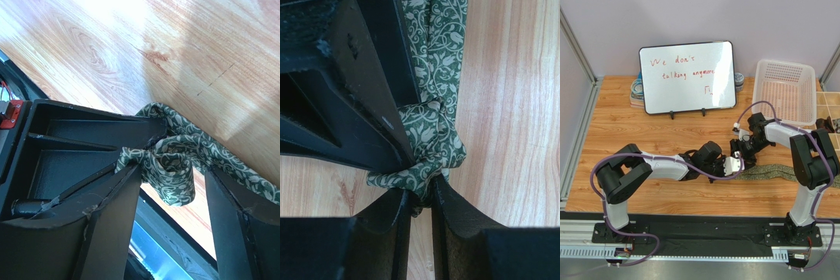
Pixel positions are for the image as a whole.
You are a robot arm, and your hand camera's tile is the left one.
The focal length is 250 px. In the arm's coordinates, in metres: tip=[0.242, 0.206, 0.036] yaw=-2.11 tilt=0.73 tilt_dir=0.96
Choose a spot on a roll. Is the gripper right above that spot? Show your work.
Roll: pixel (172, 166)
Going straight down, the gripper lands at: (168, 168)
Gap right in the image: about 0.005 m
Gap up in the image: about 0.008 m
Image right, in the arm's axes = (cos(yaw), sin(yaw)) = (cos(-2.11), sin(-2.11)) = (-0.513, -0.858)
Image up, in the arm's axes = (-sin(yaw), cos(yaw)) = (0.858, -0.513)
Move = gap right * image right + gap up * image up = 0.005 * (-0.513, -0.858) + 0.008 * (0.858, -0.513) = (0.004, -0.008) m
New position = tip + move = (0.242, 0.206) + (0.004, -0.008) = (0.246, 0.198) m
Length of the move = sqrt(0.004^2 + (-0.008)^2) = 0.009 m
Lined up (within 0.02 m)? 0.009 < 0.02, so yes
